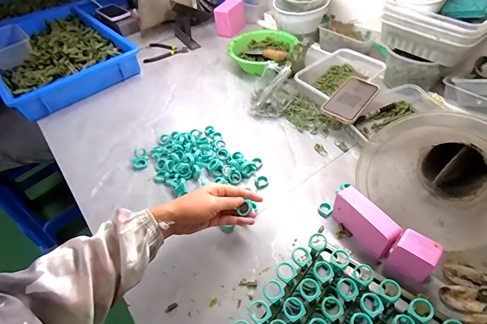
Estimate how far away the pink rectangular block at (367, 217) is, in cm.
47.3
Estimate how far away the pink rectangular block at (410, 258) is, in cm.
43.2
